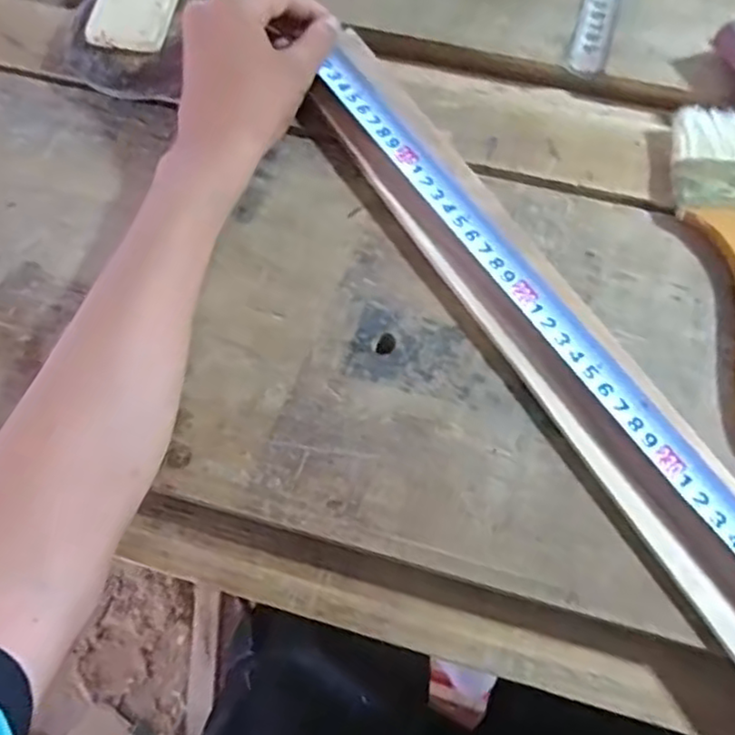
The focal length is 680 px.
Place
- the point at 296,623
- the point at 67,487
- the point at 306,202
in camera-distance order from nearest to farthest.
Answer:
1. the point at 67,487
2. the point at 306,202
3. the point at 296,623

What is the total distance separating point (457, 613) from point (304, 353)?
13.5 cm

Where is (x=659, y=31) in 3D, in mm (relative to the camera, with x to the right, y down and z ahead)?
(173, -200, 384)

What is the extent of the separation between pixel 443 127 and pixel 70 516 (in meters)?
0.263

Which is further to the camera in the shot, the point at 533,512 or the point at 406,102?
the point at 406,102

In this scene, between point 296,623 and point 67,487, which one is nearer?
point 67,487

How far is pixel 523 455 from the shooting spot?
11.60 inches

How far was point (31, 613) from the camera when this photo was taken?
0.247 m

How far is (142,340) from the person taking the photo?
0.292 m

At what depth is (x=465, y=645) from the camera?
28.2 centimetres

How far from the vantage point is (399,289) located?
0.334 m

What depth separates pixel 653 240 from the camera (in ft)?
1.091

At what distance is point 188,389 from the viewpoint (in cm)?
32.0

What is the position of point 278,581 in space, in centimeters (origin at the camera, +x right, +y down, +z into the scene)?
(-3.8, 9.3, 30.3)

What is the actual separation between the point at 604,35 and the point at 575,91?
40 mm

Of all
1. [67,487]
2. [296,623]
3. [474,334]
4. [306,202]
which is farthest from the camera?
[296,623]

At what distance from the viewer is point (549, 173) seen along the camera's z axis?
354mm

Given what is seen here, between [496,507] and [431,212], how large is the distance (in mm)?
150

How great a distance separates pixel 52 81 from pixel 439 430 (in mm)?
312

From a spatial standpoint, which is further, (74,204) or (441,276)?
(74,204)

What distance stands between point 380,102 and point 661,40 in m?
0.172

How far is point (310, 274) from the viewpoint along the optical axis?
0.342 meters

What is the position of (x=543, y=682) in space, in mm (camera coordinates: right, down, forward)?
(73, 129, 276)
